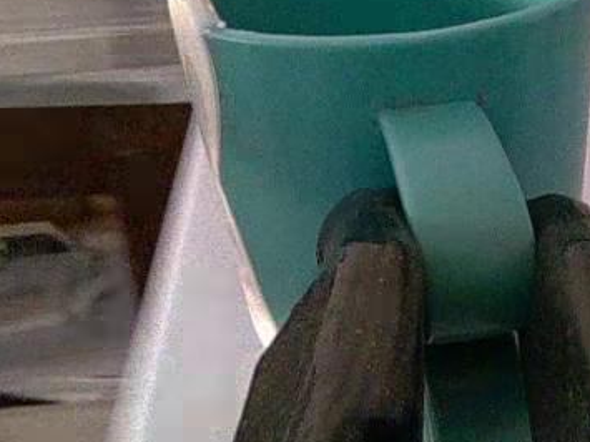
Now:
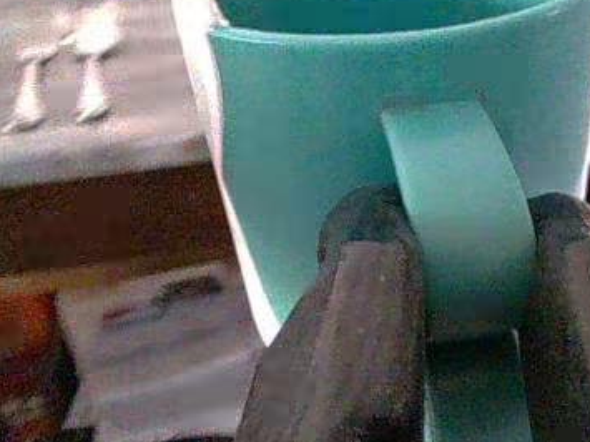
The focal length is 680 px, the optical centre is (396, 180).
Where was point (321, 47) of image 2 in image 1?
moved
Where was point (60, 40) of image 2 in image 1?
out of view
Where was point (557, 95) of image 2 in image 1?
on the gripper
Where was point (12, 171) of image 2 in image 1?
out of view
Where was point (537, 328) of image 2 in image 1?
on the gripper
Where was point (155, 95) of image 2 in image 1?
out of view
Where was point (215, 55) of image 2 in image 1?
on the gripper
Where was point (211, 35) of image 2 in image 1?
on the gripper
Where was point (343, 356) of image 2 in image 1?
on the gripper
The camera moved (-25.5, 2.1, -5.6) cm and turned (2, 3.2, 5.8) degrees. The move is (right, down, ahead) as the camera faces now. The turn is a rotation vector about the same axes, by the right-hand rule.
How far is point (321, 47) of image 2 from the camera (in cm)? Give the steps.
Match in image 1: it moved, so can't triangulate
Depth ≈ 9.2 cm
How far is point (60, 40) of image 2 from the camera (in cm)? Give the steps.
Match in image 1: out of view, so can't triangulate
Depth ≈ 53.6 cm
